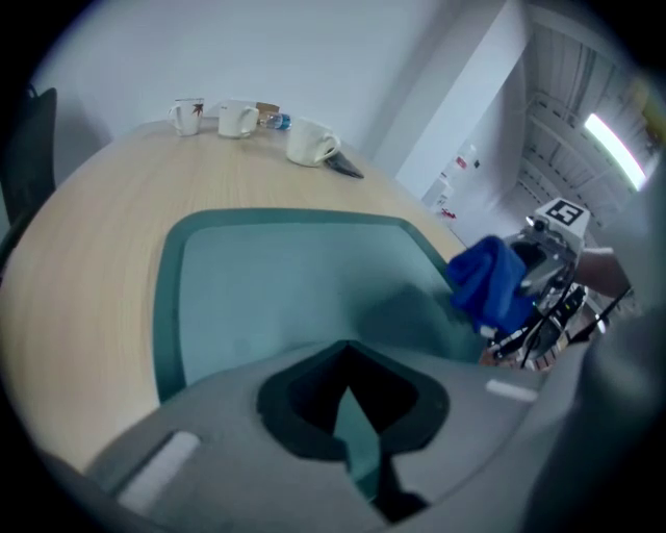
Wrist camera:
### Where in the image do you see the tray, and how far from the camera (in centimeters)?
<282, 293>, 12cm

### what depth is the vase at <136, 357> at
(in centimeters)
Vase not visible.

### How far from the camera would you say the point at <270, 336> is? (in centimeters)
9

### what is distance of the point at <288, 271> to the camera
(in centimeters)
13

